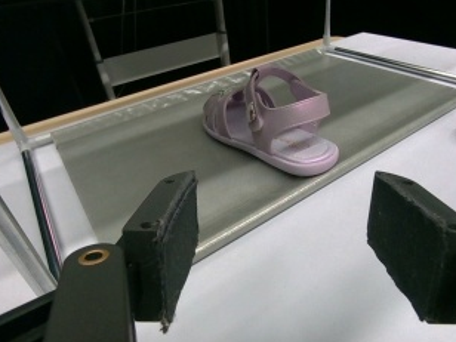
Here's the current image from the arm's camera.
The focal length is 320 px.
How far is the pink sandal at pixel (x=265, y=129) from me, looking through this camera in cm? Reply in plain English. About 26.0 centimetres.
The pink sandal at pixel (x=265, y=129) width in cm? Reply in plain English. About 8.1 centimetres across.
